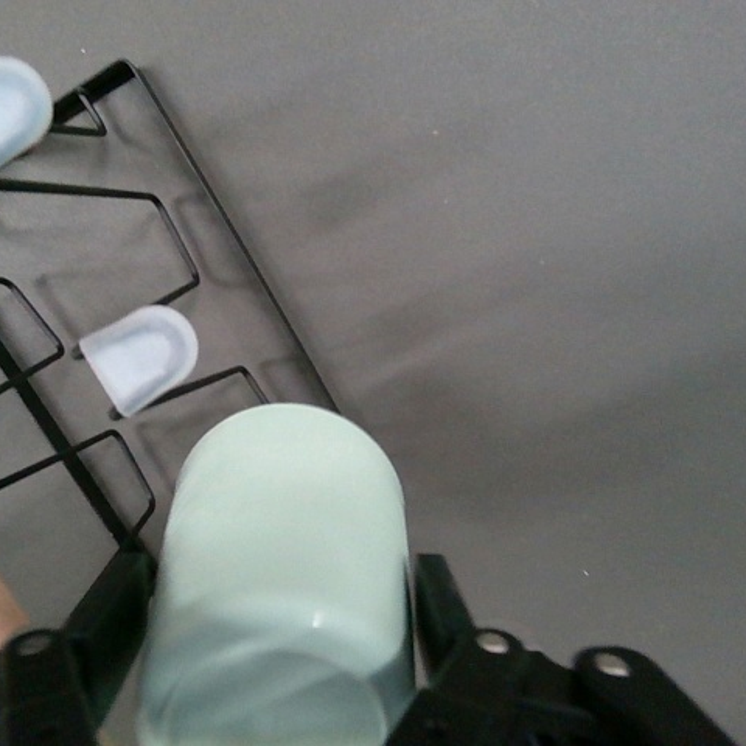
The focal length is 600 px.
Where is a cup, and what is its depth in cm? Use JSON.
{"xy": [277, 644], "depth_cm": 11.5}
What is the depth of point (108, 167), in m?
0.274
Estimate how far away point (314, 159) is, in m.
0.270
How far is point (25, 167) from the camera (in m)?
0.276
